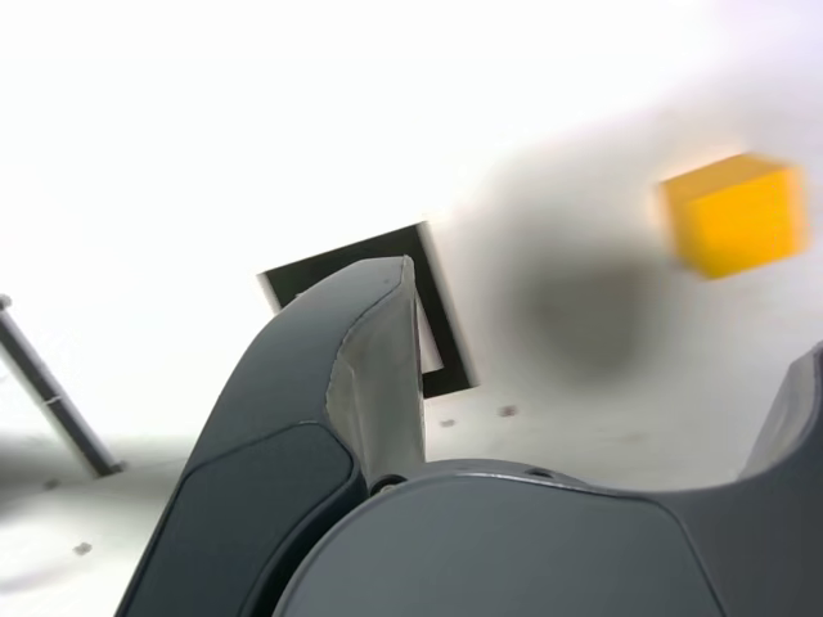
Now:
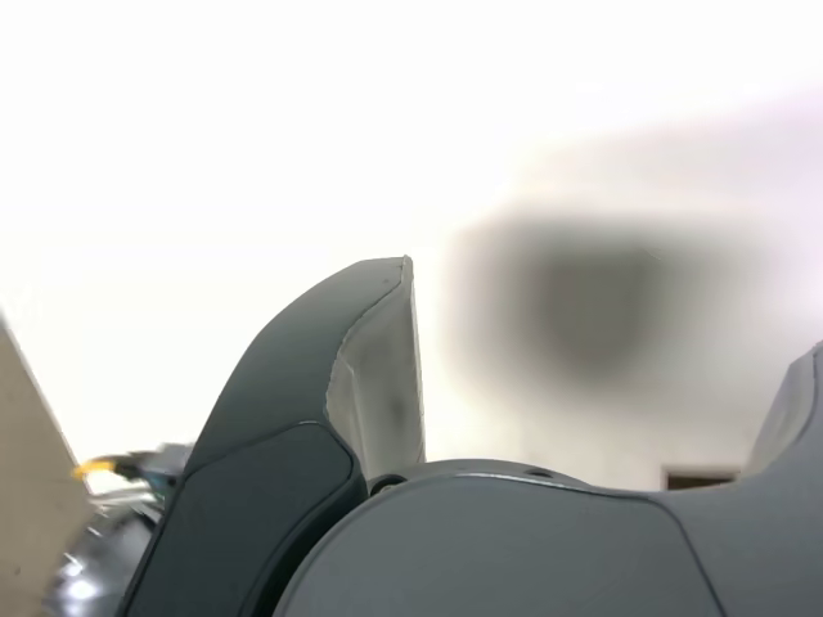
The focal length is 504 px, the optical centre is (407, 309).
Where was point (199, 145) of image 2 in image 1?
out of view
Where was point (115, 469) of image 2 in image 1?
out of view
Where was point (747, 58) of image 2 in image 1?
out of view
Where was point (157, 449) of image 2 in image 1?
out of view
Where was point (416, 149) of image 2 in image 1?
out of view
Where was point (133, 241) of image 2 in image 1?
out of view
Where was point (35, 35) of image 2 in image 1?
out of view
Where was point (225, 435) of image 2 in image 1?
on the gripper
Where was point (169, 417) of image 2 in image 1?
out of view
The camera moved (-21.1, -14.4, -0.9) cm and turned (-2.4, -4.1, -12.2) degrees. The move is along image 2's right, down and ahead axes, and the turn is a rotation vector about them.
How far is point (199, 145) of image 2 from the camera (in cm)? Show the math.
Match in image 1: out of view, so can't triangulate
Depth ≈ 28.6 cm
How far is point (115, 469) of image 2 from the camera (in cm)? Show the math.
Match in image 1: out of view, so can't triangulate
Depth ≈ 39.6 cm
